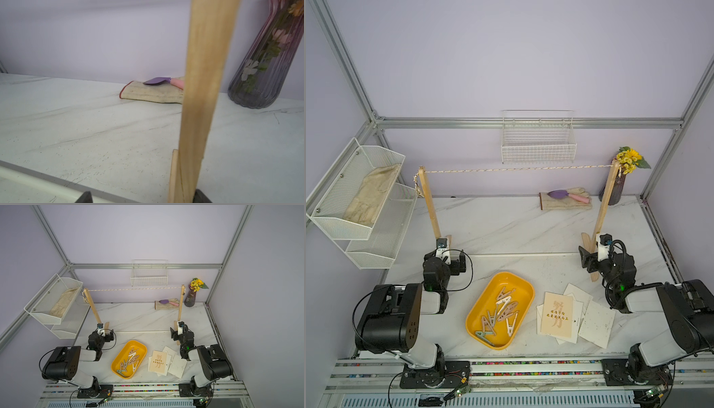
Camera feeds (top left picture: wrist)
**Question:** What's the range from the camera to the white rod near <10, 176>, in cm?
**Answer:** 23.2

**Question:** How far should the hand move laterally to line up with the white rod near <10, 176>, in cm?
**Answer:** left 22.1

